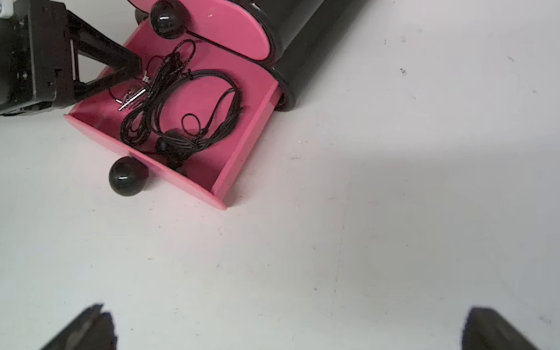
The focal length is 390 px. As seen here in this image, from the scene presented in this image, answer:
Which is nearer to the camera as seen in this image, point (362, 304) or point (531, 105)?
point (362, 304)

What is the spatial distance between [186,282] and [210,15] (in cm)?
18.5

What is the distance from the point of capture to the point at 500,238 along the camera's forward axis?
27.4cm

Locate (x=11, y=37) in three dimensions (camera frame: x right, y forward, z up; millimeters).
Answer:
(-181, 253, 87)

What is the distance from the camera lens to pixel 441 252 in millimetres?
278

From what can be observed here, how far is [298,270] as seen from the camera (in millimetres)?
291

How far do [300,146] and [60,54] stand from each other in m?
0.194

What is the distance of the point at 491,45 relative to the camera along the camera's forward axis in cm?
34.3

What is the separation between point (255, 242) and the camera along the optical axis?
30.6 centimetres

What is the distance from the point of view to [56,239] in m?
0.339

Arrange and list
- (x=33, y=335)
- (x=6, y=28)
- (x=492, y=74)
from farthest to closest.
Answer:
(x=492, y=74)
(x=33, y=335)
(x=6, y=28)

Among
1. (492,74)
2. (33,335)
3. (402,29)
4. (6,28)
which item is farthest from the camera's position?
(402,29)

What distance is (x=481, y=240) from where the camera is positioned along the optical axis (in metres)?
0.276

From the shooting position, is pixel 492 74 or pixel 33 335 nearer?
pixel 33 335

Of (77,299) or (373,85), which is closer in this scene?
(77,299)

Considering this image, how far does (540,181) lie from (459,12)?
0.174m

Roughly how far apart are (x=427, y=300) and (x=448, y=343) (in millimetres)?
24

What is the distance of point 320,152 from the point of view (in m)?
0.328

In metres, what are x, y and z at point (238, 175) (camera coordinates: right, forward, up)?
(-0.035, 0.333, 0.001)

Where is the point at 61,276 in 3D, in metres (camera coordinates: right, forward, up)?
(-0.171, 0.323, -0.071)

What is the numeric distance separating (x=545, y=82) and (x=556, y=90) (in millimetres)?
11

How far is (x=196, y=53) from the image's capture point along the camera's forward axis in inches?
15.05

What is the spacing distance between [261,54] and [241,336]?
18.1 cm
